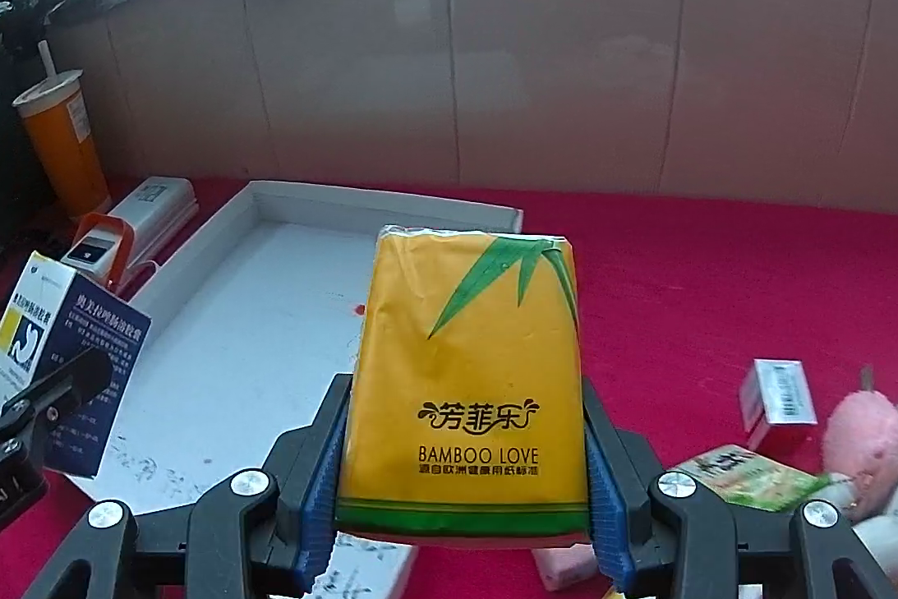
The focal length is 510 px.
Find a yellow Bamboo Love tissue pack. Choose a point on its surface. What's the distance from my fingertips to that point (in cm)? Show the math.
Where the fingertips would meet: at (461, 394), depth ≈ 12.9 cm
Yellow Bamboo Love tissue pack: at (467, 405), depth ≈ 9.3 cm
Forward = object depth − fingertip depth = 9.3 − 12.9 = -3.6 cm
Right of the fingertips ≈ 0.1 cm
Down from the fingertips ≈ -0.8 cm
Distance = √(forward² + right² + down²) = √((-3.6)² + 0.1² + (-0.8)²) = 3.7 cm
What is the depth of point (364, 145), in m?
0.474
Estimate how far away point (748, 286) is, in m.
0.347
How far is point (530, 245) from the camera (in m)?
0.114
